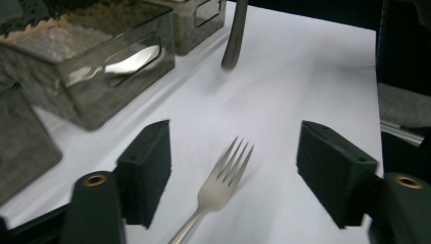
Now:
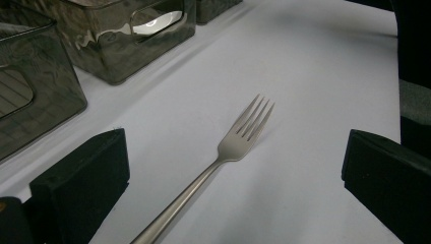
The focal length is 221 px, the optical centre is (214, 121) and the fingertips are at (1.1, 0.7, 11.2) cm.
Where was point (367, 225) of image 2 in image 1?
out of view
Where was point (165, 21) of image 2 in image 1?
[143, 58]
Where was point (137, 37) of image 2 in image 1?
[112, 80]
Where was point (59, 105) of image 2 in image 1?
[30, 161]
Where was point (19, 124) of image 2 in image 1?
out of view
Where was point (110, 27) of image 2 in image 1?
[81, 77]
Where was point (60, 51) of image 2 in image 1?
[26, 111]
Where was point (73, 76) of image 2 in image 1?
[43, 132]
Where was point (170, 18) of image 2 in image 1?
[148, 55]
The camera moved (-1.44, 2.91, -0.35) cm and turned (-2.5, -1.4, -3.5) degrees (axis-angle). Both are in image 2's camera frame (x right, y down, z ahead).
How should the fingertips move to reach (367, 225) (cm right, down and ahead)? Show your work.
Same point in image 1: out of view, so can't triangulate
Estimated depth ≈ 14.7 cm
Right of the camera = (x - centre x) * depth / focal length = (367 - 214) * 14.7 / 221 = 10.2 cm
Down from the camera = (y - centre y) * depth / focal length = (225 - 121) * 14.7 / 221 = 6.9 cm
Offset = (right, down, depth) - fingertips = (10.2, 6.9, 14.7) - (1.1, 0.7, 11.2) = (9.1, 6.2, 3.5) cm
Between the fingers? no
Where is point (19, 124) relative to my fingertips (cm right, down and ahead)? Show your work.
Same point in image 1: out of view, so can't triangulate
Estimated depth ≈ 15.4 cm
Right of the camera ≈ -13.8 cm
Down from the camera ≈ 0.2 cm
Offset = (right, down, depth) - fingertips = (-13.8, 0.2, 15.4) - (1.1, 0.7, 11.2) = (-14.9, -0.5, 4.2) cm
Between the fingers? no
